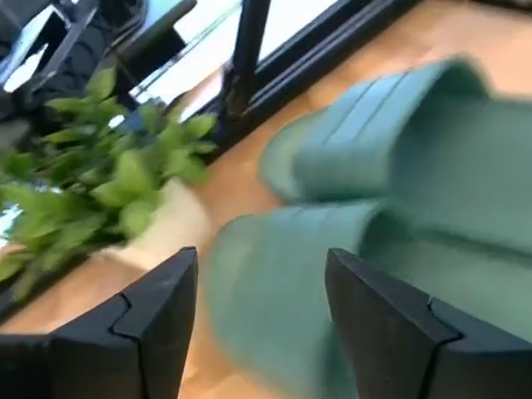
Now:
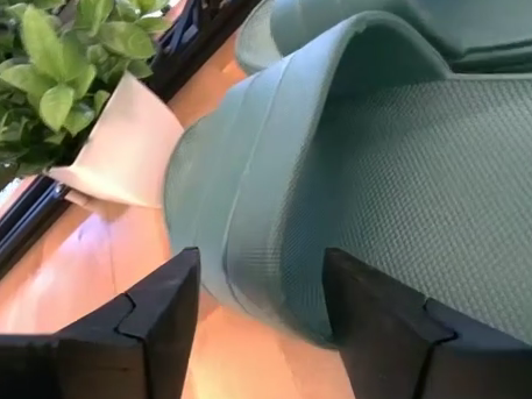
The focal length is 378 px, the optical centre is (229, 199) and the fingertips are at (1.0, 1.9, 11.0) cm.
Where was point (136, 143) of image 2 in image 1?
[173, 229]
